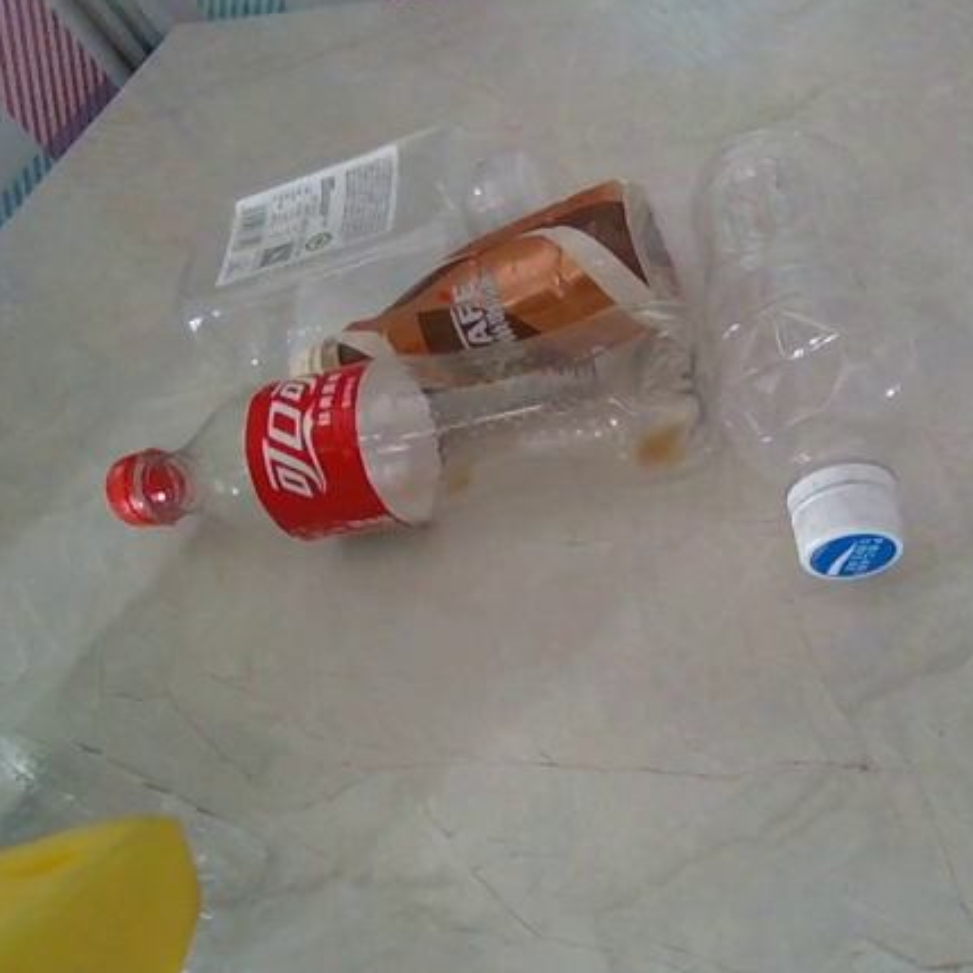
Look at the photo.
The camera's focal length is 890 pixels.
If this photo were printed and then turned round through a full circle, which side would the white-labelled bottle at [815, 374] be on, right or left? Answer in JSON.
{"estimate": "right"}

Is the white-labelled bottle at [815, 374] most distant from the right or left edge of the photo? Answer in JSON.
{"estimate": "left"}

